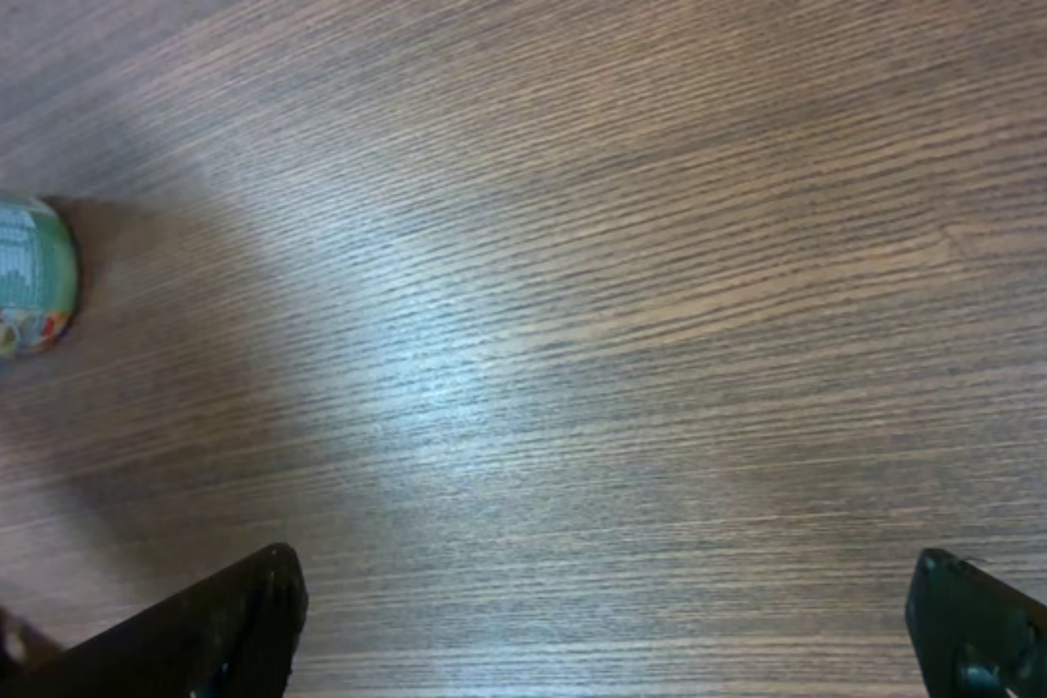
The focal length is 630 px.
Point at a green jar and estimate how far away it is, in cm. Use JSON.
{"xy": [33, 245], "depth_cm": 23.1}
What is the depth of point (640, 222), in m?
0.18
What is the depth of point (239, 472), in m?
0.23
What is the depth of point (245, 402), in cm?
22.5
